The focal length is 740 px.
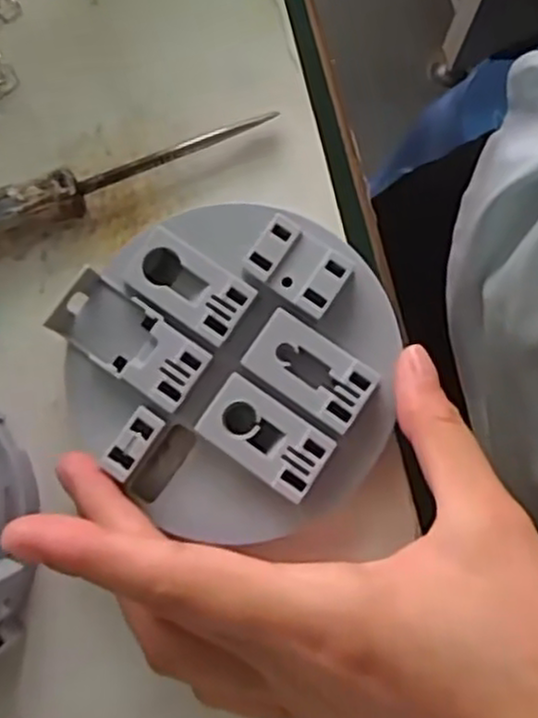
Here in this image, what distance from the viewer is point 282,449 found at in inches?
8.76

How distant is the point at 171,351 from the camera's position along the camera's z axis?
0.741ft

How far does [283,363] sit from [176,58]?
0.122 m

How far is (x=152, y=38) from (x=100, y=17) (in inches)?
0.85

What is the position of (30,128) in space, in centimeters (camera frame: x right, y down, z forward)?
(-8.5, -8.2, 25.4)

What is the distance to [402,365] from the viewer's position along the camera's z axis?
0.741 ft

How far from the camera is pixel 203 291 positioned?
228 millimetres

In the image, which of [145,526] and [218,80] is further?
[218,80]

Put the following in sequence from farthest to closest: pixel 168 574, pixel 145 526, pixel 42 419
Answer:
pixel 42 419
pixel 145 526
pixel 168 574

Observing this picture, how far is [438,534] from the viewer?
0.200 metres

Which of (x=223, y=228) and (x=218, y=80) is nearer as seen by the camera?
(x=223, y=228)

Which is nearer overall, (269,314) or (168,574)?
(168,574)

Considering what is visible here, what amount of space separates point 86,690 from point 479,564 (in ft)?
0.424

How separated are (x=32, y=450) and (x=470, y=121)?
1.509ft

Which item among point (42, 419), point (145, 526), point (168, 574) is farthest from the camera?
point (42, 419)

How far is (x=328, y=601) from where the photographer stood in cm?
18.3

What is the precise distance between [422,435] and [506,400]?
17.8 centimetres

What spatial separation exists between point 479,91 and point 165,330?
0.449 m

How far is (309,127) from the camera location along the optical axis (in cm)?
25.0

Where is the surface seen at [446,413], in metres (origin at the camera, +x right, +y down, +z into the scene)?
(0.050, 0.015, 0.214)

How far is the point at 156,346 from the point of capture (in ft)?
0.745

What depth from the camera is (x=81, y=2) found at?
10.29 inches

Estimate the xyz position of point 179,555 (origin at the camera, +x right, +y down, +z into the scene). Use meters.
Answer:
(-0.021, 0.046, 0.184)
